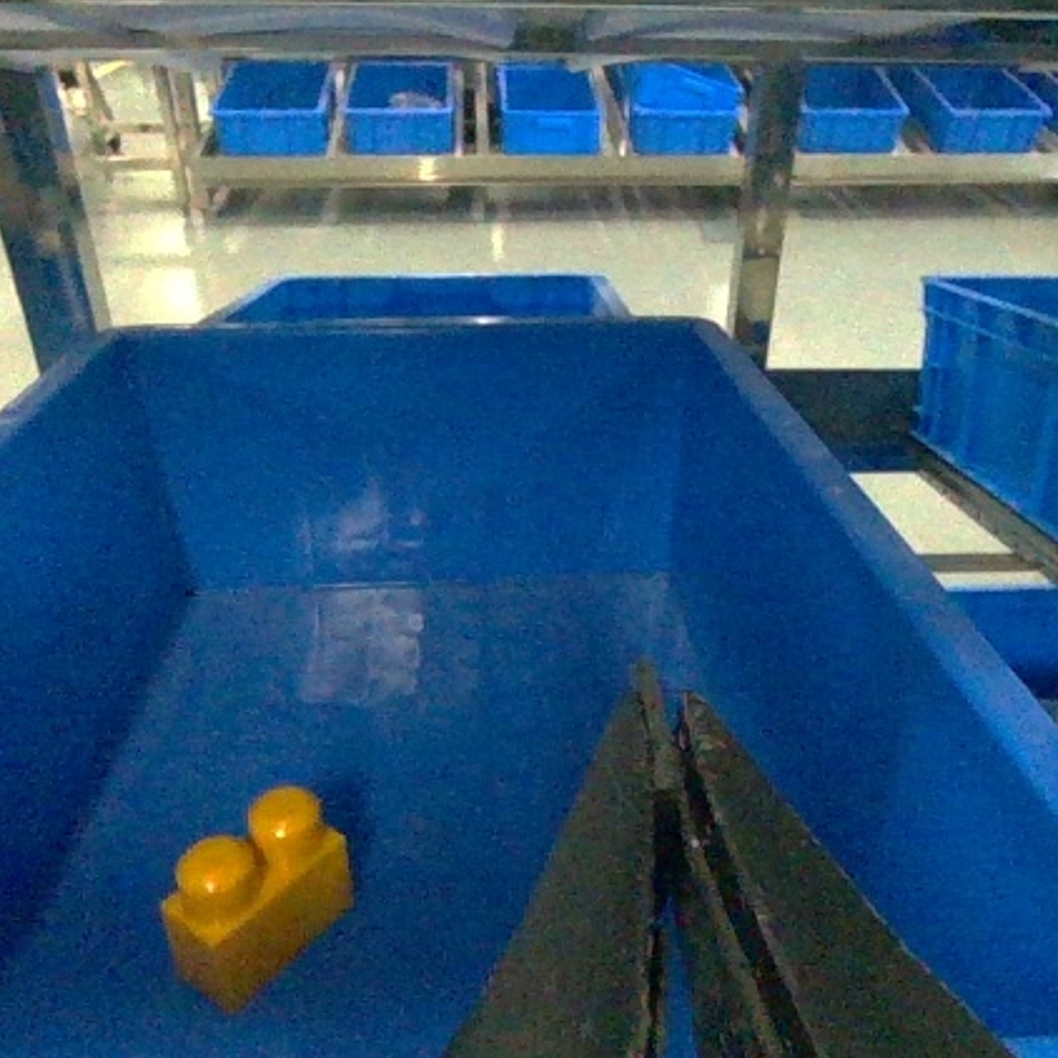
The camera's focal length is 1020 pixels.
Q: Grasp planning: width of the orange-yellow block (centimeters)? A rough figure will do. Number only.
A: 7
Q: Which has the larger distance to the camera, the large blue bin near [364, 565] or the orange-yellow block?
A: large blue bin
